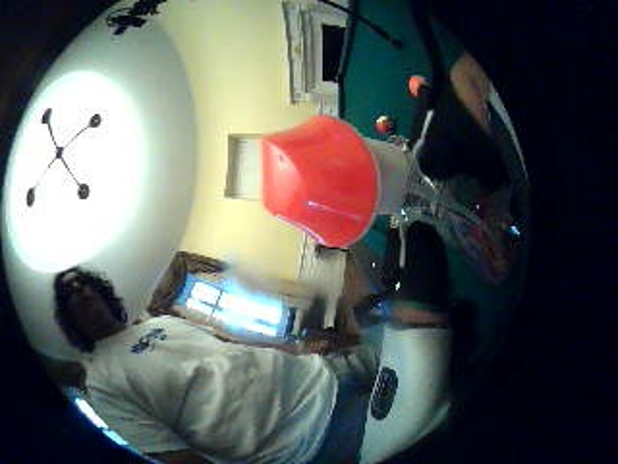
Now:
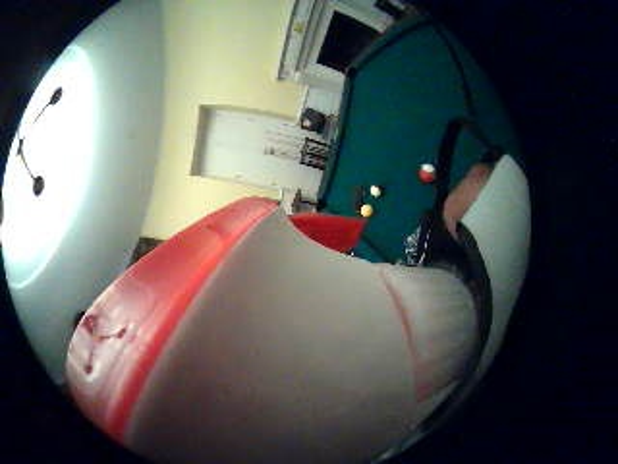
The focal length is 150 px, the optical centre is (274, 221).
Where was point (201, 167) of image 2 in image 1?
[234, 190]
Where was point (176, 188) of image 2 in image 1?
[212, 209]
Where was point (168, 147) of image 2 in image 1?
[204, 174]
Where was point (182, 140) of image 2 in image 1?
[216, 167]
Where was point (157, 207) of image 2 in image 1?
[195, 227]
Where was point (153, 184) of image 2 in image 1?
[192, 206]
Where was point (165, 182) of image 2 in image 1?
[202, 205]
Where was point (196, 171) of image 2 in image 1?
[229, 194]
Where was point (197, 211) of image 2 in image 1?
[231, 230]
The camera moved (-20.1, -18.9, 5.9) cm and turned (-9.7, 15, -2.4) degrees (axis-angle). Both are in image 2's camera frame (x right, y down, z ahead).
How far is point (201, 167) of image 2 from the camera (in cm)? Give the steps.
In image 1: (234, 190)
Lens distortion: too large to triangulate
Depth by eye ≈ 295.5 cm
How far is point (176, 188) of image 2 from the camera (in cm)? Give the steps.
In image 1: (212, 209)
Lens distortion: too large to triangulate
Depth by eye ≈ 271.7 cm
